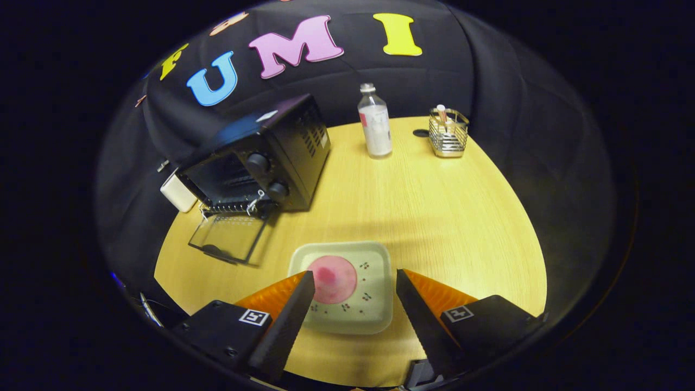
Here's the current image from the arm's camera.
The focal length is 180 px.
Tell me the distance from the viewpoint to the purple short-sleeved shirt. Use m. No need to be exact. no purple short-sleeved shirt in view
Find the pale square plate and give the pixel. (374, 260)
